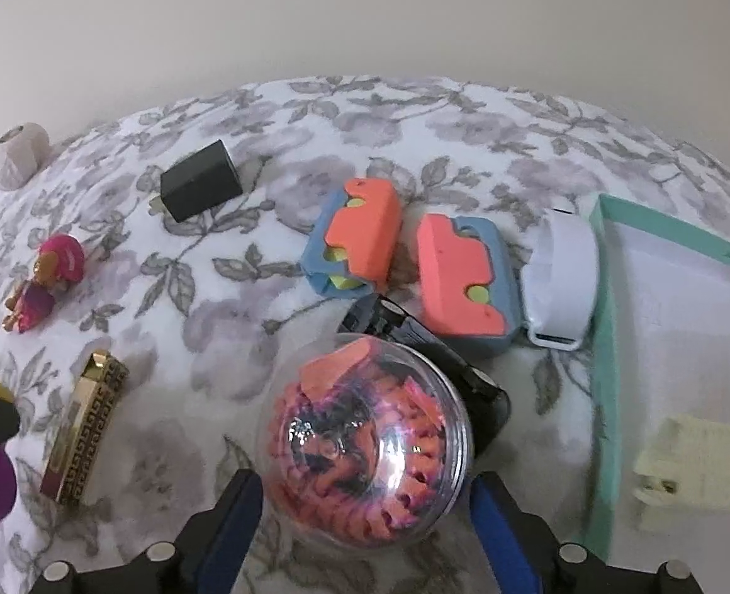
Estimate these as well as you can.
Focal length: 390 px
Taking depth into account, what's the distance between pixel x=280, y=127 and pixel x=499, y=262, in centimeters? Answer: roughly 22.7 cm
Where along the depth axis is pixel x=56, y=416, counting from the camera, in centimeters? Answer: About 16.4 cm.
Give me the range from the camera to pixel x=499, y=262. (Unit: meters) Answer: About 0.169 m from the camera.
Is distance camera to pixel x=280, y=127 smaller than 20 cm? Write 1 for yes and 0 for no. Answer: 0
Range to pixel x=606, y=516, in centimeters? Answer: 9.2 cm.
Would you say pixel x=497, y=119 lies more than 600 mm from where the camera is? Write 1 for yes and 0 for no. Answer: 0
